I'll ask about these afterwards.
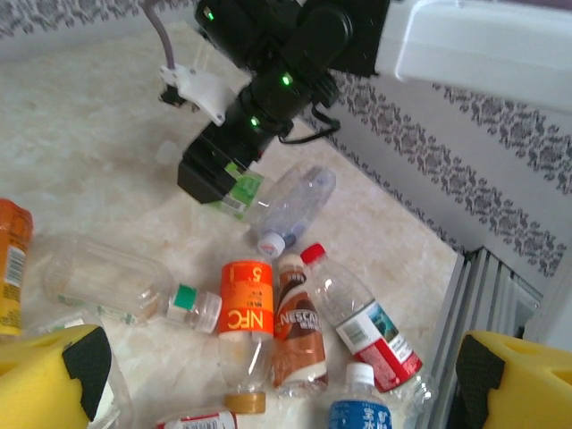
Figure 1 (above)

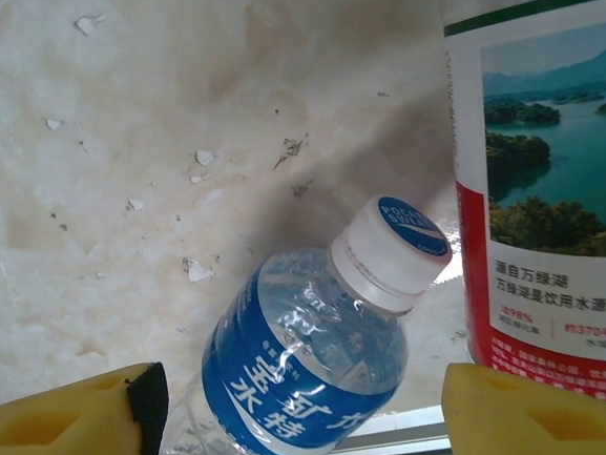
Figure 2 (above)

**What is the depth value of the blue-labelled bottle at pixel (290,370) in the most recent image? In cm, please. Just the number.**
11.8

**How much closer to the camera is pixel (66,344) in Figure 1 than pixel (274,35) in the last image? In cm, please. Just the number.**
6.7

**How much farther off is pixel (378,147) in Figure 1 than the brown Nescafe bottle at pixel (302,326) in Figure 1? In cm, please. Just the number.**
33.4

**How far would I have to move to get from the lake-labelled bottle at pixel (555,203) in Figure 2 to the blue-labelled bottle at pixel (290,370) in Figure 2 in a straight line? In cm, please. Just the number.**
8.0

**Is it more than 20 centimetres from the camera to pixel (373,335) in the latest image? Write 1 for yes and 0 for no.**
0

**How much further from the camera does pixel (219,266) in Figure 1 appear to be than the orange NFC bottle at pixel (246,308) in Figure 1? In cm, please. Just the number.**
8.0

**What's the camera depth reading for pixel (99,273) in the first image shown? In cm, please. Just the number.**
37.4

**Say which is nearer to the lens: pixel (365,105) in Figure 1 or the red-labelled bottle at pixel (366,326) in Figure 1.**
red-labelled bottle at pixel (366,326) in Figure 1

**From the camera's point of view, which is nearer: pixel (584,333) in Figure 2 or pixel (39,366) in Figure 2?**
pixel (584,333) in Figure 2

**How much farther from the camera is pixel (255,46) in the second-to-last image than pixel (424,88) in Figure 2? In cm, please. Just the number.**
16.6

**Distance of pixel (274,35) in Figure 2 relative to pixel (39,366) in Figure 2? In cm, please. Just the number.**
27.1

